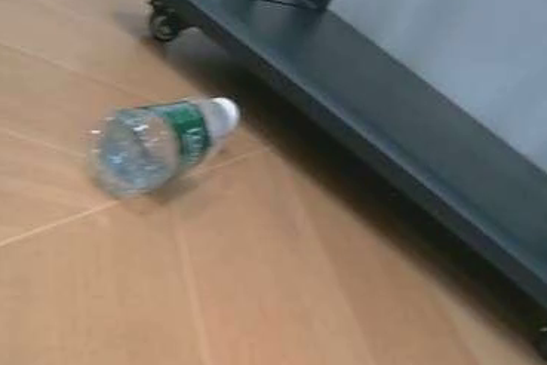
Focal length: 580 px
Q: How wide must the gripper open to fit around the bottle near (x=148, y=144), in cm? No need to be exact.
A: About 5 centimetres, judging by the image.
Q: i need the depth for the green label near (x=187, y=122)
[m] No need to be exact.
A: It's 0.43 metres away.
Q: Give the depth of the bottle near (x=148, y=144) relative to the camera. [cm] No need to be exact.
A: 39 centimetres or so.
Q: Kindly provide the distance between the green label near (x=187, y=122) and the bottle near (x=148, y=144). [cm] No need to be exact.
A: It comes to 5 centimetres.
